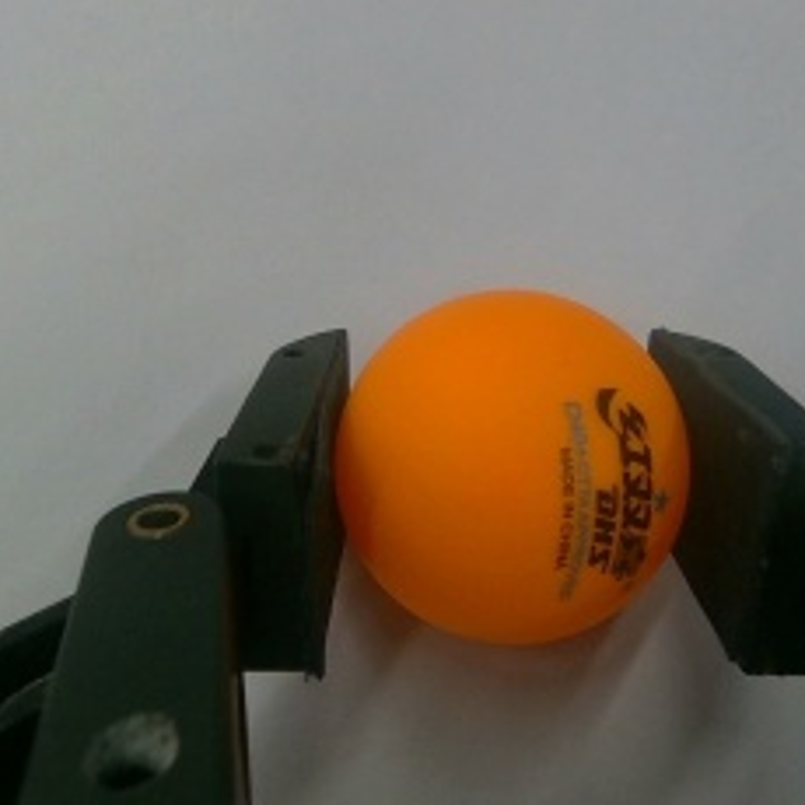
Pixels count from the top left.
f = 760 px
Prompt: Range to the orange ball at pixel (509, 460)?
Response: Approximately 63 mm.

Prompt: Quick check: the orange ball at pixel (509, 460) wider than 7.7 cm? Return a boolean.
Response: False

